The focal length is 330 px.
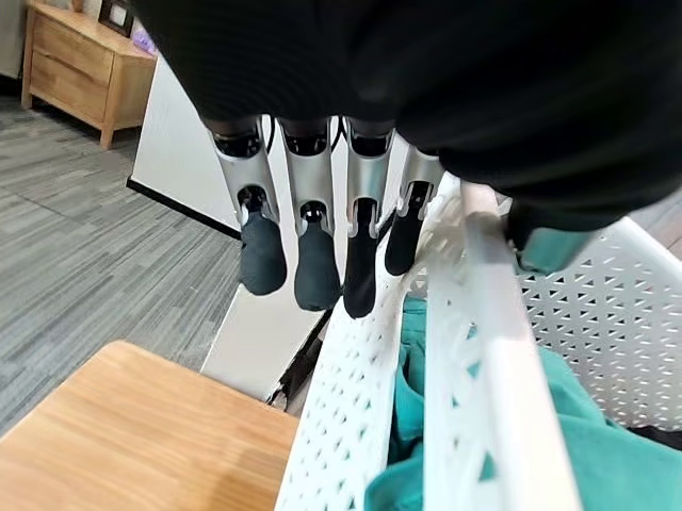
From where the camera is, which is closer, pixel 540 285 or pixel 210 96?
pixel 210 96

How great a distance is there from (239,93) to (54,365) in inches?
42.03

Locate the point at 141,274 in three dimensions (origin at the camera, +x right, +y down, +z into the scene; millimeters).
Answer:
(-686, -4, 1096)

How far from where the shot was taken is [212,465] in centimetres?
34.4

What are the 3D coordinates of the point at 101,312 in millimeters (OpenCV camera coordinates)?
(-712, 107, 956)

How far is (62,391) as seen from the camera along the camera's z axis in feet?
1.068

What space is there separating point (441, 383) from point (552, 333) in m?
0.230

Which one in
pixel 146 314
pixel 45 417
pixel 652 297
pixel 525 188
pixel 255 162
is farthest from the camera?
pixel 146 314

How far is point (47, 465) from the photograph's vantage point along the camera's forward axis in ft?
0.914

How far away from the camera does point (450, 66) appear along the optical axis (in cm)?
5.3

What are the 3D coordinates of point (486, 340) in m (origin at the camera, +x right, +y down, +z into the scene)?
(0.027, 0.013, 0.064)

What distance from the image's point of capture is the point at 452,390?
6.7 centimetres

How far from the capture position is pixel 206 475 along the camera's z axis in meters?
0.335

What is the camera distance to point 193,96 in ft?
0.226

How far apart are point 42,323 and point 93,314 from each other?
0.111 m

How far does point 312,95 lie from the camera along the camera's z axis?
6.7 centimetres

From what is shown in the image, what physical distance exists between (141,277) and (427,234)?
119.5cm

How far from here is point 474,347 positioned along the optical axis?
0.067 m

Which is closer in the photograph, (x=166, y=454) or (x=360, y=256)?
(x=360, y=256)

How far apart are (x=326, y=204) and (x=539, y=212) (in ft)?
0.195

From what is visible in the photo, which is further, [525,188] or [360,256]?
[360,256]

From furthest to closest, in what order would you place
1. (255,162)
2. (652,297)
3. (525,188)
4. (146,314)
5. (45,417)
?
1. (146,314)
2. (45,417)
3. (652,297)
4. (255,162)
5. (525,188)

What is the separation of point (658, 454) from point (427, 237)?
130 millimetres
